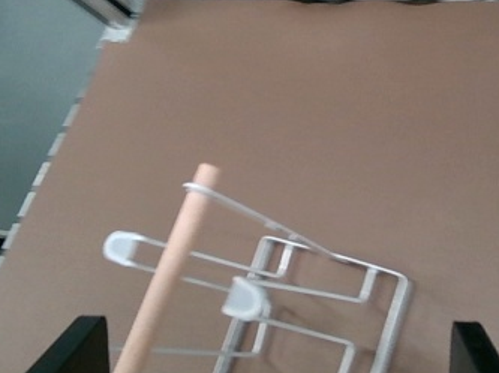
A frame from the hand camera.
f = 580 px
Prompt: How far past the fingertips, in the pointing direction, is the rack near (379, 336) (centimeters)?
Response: Approximately 24.4 cm.

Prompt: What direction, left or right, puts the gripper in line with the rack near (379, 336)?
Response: That's right.

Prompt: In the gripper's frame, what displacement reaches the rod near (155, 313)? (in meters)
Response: It's 0.074 m to the left, 0.045 m down and 0.136 m forward in the gripper's frame.

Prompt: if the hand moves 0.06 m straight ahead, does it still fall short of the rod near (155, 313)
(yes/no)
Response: Yes

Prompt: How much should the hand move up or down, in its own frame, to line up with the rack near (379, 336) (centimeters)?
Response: Go 10.6 cm down.

